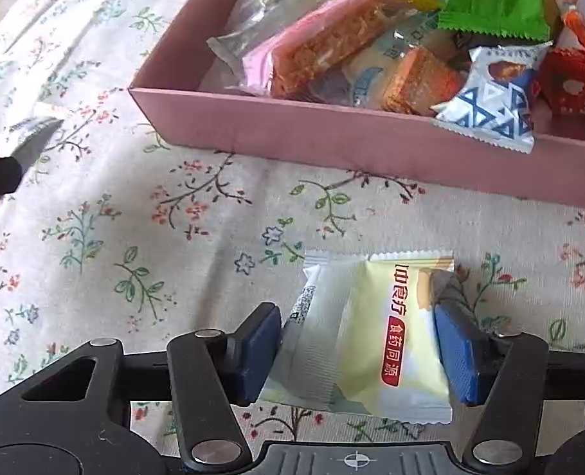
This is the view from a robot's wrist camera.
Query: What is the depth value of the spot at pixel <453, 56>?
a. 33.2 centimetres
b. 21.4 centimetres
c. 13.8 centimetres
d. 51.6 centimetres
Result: b. 21.4 centimetres
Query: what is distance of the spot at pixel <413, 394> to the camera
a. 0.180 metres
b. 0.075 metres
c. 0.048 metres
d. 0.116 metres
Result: d. 0.116 metres
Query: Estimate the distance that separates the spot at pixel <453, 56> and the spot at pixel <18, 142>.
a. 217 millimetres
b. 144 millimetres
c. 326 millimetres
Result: a. 217 millimetres
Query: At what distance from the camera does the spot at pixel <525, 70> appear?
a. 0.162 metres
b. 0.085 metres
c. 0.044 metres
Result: a. 0.162 metres
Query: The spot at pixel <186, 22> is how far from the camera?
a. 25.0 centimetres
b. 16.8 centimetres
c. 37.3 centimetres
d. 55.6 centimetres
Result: a. 25.0 centimetres
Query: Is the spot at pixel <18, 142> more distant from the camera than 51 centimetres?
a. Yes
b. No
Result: b. No
